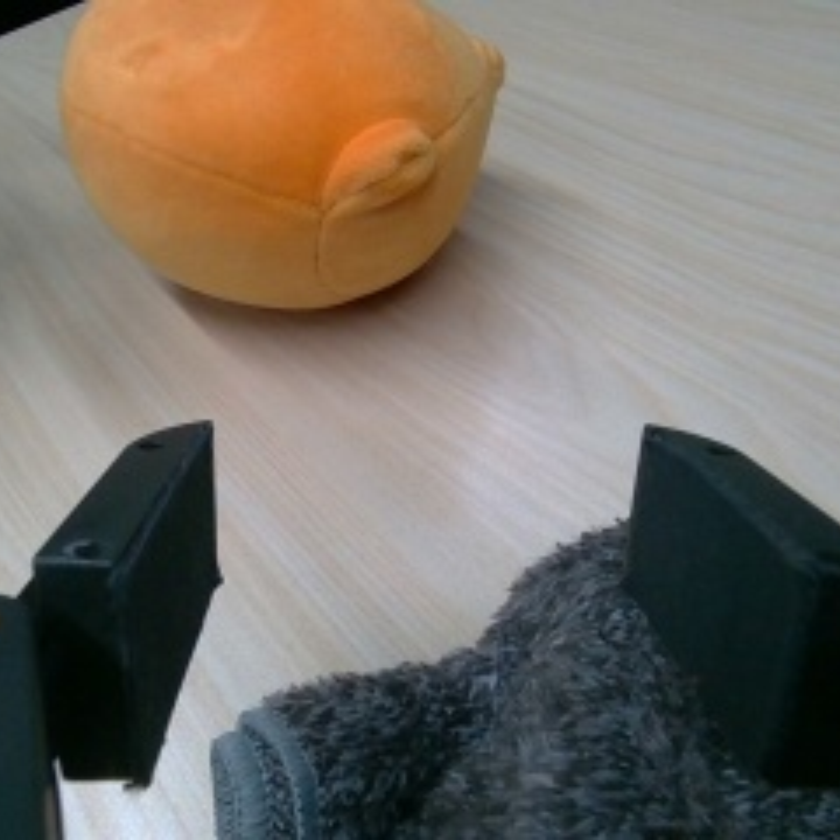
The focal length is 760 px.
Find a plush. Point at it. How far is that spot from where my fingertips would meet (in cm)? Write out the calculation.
Where the fingertips would meet: pixel (409, 464), depth ≈ 11.2 cm
Plush: pixel (274, 120), depth ≈ 20.4 cm
Ahead = object depth − fingertip depth = 20.4 − 11.2 = 9.2 cm
Right of the fingertips ≈ -2.9 cm
Down from the fingertips ≈ -8.7 cm
Total distance = √(ahead² + right² + down²) = √(9.2² + (-2.9)² + (-8.7)²) = 13.0 cm
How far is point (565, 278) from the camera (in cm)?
26.6
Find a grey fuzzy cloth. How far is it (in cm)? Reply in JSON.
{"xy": [544, 736], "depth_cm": 12.0}
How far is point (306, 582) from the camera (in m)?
0.202
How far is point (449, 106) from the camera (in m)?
0.217
